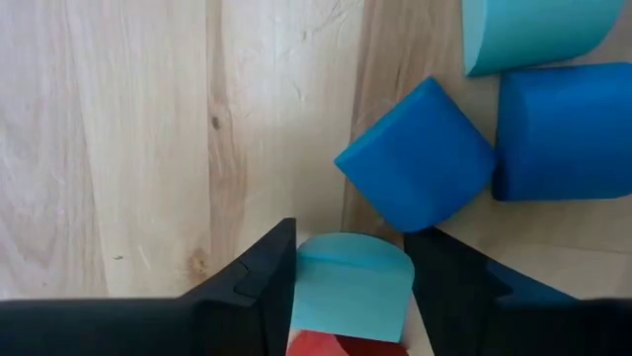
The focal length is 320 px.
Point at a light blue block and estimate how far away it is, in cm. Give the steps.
Position in the image: (351, 287)
Endpoints: (296, 278), (410, 292)
Size in the image = √((410 − 296)² + (292 − 278)²) = 115 px
True size ≈ 3.4 cm
Depth = focal length × true size / size in the image = 320 × 3.4 / 115 = 9.5 cm
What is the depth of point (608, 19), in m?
0.07
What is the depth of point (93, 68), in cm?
10.4
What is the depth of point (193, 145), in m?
0.11
